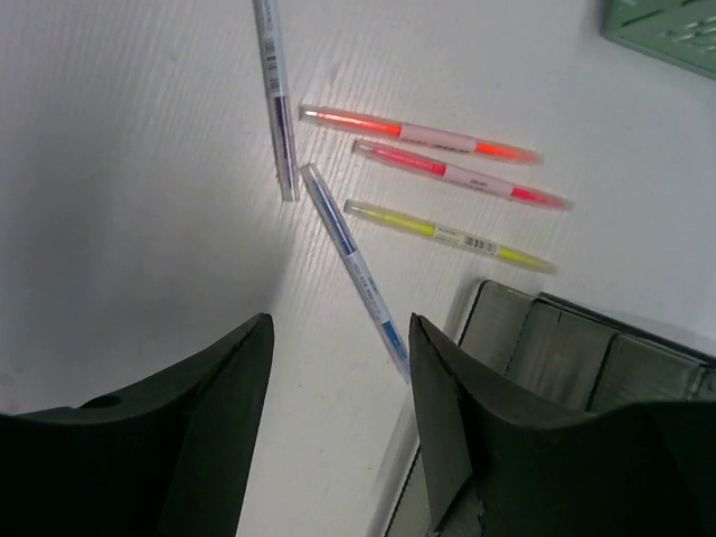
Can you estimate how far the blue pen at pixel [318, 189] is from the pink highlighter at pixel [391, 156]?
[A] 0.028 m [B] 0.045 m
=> B
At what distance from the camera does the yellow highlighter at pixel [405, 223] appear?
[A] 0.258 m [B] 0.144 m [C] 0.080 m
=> A
